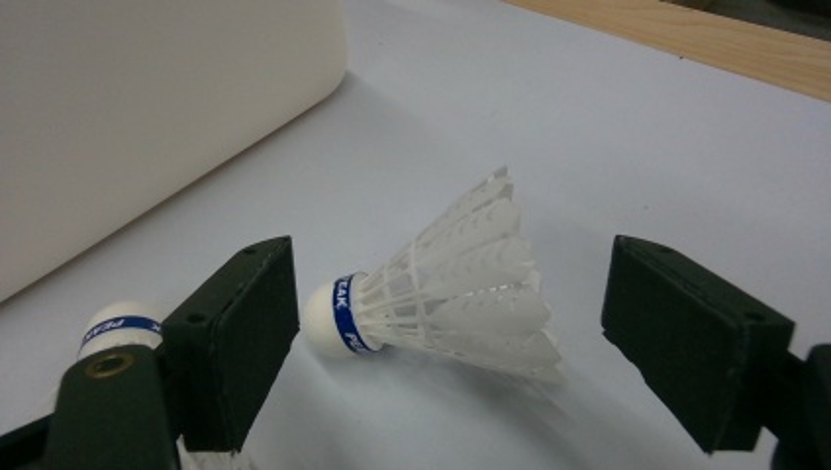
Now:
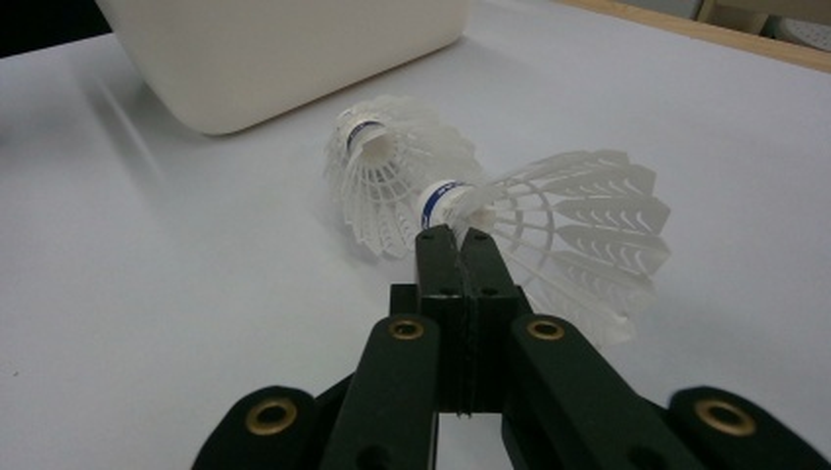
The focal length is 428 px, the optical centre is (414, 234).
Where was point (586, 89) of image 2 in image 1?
[523, 181]
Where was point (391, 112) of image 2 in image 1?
hidden
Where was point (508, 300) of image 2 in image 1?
on the gripper
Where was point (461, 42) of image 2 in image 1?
[347, 86]
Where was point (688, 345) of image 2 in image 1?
out of view
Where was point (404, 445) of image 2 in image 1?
on the gripper
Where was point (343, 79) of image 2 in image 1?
[146, 200]
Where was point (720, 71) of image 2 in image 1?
[728, 127]
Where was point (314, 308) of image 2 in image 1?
out of view
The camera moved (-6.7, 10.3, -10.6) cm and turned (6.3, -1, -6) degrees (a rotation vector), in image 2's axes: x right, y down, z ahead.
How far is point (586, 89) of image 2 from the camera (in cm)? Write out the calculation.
In image 1: (523, 181)
Lens distortion: small
Corrected for the turn = (523, 181) rotated by (-6.3, 1, 6) degrees = (533, 240)
Disparity in y = 240 - 89 = 151 px
Pixels from centre = 240 - 234 = 6 px
Depth = (focal length · move down - pixels from centre · move ahead) / disparity = (428 · 10.3 - 6 · (-10.6)) / 151 = (4408.4 - (-63.6)) / 151 = 4472 / 151 = 29.6 cm
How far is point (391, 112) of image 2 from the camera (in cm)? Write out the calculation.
In image 1: hidden, so can't triangulate
Estimated depth ≈ 21.6 cm
